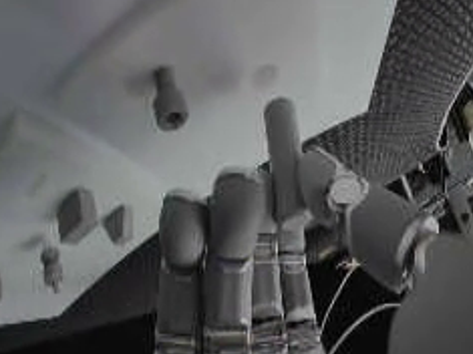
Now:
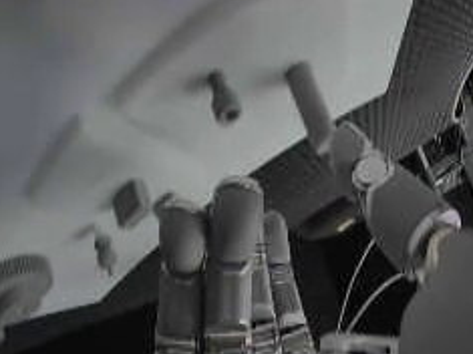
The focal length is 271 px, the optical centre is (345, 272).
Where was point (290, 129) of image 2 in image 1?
[258, 146]
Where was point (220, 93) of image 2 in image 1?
[164, 93]
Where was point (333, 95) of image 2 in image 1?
[303, 110]
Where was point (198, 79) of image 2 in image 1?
[142, 76]
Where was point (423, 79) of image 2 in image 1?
[406, 102]
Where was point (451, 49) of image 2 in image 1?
[436, 70]
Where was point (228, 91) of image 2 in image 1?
[174, 91]
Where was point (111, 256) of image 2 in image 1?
[58, 272]
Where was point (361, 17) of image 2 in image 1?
[335, 19]
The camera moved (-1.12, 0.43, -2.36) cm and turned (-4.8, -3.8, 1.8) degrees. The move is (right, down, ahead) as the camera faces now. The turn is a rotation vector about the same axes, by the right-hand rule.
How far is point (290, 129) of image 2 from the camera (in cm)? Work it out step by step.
In image 1: (258, 146)
Lens distortion: too large to triangulate
Estimated depth ≈ 22.8 cm
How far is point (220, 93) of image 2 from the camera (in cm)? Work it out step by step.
In image 1: (164, 93)
Lens distortion: too large to triangulate
Estimated depth ≈ 10.6 cm
